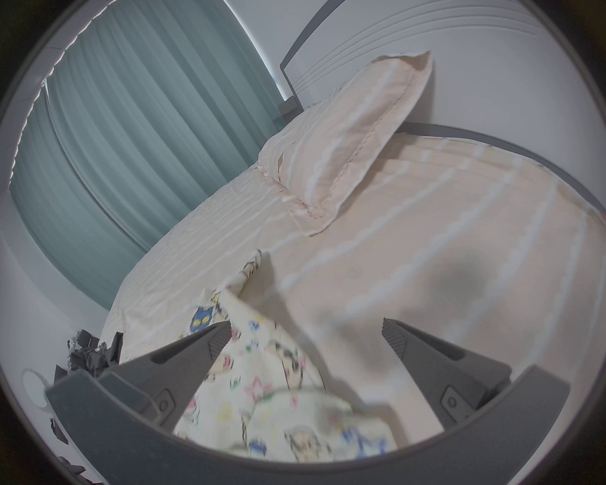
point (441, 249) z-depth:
0.143 meters.
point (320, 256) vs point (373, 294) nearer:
Point (373, 294).
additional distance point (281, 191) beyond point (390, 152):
0.095 meters.
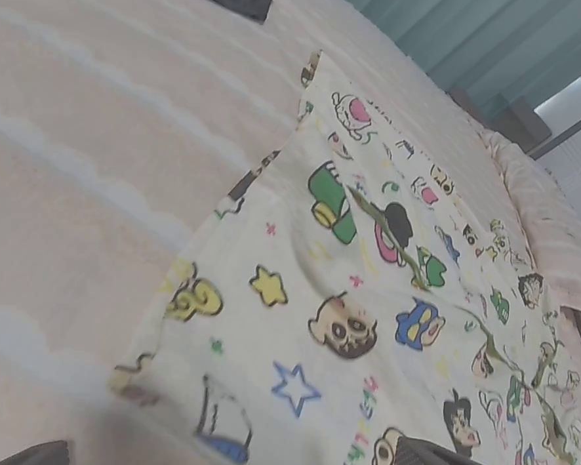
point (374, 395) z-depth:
0.172 meters.
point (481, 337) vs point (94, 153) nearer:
Point (94, 153).
